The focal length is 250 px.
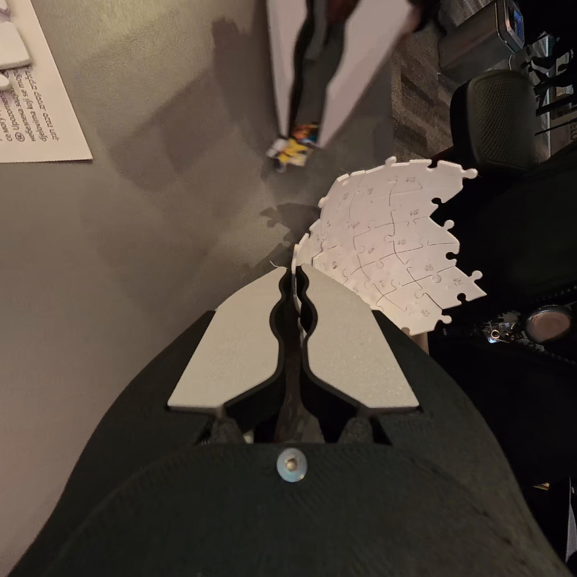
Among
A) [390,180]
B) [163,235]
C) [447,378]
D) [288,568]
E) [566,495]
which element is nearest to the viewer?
[288,568]

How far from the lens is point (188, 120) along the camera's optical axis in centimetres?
12.9

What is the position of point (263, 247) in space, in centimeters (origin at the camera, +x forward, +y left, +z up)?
(15.4, 1.4, 2.5)

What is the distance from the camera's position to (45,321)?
0.099m

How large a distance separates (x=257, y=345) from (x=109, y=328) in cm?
7.3

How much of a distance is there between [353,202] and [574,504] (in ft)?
1.867

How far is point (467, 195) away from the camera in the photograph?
0.818ft

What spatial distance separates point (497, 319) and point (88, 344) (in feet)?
0.892

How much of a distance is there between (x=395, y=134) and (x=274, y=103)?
5.432ft

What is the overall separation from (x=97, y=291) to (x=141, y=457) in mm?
80

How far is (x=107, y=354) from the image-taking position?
110mm

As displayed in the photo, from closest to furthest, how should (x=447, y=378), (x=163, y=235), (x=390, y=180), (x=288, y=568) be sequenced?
(x=288, y=568)
(x=447, y=378)
(x=163, y=235)
(x=390, y=180)

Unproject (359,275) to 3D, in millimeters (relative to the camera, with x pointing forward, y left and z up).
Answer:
(184, -52, 10)

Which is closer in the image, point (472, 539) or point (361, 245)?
point (472, 539)

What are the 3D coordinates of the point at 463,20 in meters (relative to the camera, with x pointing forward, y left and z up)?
(2.014, -1.413, 2.163)

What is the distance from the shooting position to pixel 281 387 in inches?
2.87

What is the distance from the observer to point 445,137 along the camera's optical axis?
1897 mm

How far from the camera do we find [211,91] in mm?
136

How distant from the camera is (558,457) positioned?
201 millimetres

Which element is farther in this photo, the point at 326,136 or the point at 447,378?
the point at 326,136

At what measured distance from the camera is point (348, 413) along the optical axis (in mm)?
64

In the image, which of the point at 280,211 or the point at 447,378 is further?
the point at 280,211

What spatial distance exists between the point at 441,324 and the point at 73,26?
30.7 centimetres
